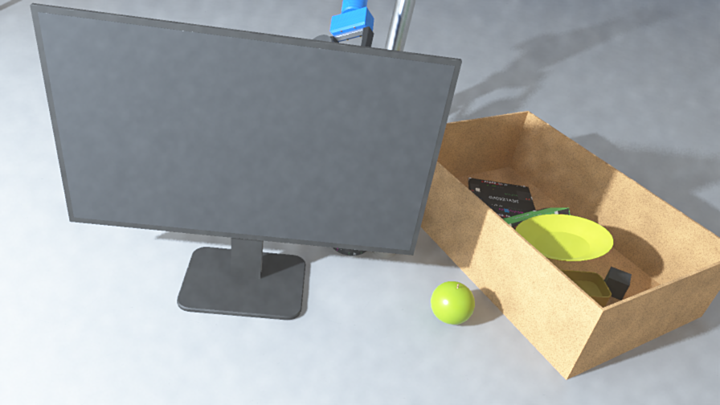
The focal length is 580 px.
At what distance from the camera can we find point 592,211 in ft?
4.53

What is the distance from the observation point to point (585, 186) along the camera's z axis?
138.6cm

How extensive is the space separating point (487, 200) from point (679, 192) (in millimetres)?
608

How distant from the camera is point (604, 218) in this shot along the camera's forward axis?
1.35m

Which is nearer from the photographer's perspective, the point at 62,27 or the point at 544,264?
the point at 62,27

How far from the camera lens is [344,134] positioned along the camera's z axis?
0.91 meters

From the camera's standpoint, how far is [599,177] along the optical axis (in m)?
1.35

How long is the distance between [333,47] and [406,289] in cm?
51.7

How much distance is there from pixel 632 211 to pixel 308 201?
2.473ft

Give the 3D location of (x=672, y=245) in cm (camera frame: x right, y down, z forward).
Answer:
(65.4, 9.0, 122.0)

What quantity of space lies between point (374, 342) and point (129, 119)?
54.4 centimetres

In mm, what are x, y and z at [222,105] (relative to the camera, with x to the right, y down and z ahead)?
(-207, -146, 877)

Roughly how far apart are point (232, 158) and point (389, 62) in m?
0.29

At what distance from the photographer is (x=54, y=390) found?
857mm

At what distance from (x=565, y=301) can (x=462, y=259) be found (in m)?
0.27

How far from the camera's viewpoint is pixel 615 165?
1697mm

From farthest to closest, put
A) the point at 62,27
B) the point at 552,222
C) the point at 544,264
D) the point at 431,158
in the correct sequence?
the point at 552,222, the point at 544,264, the point at 431,158, the point at 62,27

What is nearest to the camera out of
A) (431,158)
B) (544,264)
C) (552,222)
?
(431,158)

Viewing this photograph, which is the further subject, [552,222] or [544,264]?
[552,222]

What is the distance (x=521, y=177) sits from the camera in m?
1.55

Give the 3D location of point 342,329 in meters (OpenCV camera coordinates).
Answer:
(-0.031, 0.224, 1.034)

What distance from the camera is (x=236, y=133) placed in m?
0.91
